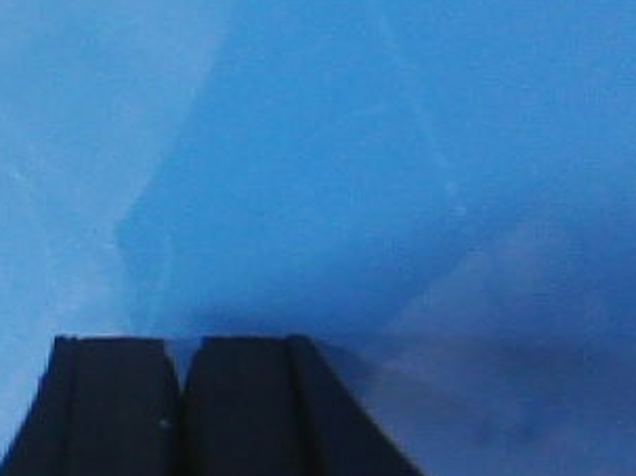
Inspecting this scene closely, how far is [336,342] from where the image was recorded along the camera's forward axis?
0.122 meters

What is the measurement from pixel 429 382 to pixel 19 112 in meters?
0.057

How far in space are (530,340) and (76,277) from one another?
0.055 m

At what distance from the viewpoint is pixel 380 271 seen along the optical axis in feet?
0.387

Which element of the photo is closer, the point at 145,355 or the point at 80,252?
the point at 145,355

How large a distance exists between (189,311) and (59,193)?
2.2cm

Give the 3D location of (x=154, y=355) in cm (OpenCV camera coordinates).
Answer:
(-1.6, 1.2, 10.2)

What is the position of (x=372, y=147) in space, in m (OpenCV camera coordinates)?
(0.006, -0.010, 0.113)

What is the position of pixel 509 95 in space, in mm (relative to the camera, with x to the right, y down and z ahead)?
(19, -14, 106)

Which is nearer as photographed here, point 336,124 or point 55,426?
point 55,426

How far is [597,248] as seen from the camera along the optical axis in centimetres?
10.9

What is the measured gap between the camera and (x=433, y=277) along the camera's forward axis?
0.115 meters

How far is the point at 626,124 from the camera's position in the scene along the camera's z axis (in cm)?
10.5

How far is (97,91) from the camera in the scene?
0.394 ft

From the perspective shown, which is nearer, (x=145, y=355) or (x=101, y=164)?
(x=145, y=355)

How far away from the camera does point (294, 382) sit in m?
0.101

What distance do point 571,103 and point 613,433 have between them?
0.120 ft

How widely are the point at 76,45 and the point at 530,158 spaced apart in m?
0.052

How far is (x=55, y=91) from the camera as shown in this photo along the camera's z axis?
0.121 meters

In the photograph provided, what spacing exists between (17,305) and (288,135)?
45mm

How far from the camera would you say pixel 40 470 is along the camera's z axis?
8.5 centimetres
